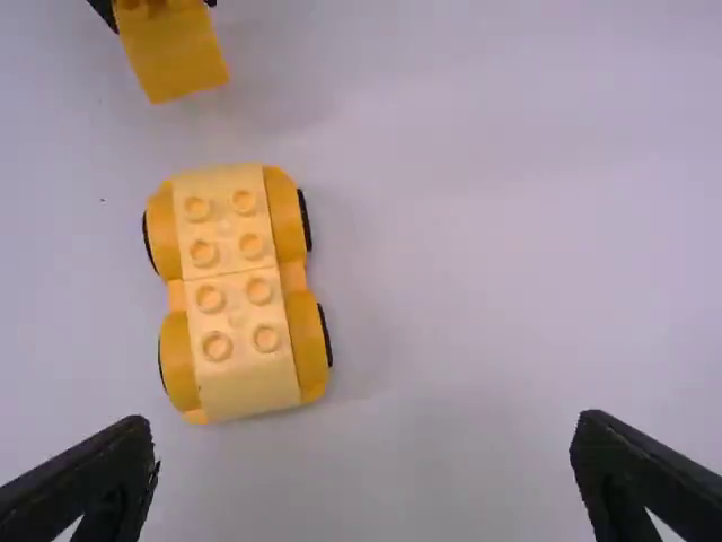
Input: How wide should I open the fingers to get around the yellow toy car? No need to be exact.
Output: Around 2 inches across.
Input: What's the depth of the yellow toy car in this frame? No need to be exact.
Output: Looks like 6 inches.
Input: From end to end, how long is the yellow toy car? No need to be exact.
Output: 3 inches end to end.
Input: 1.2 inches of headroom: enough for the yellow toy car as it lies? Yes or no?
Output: No.
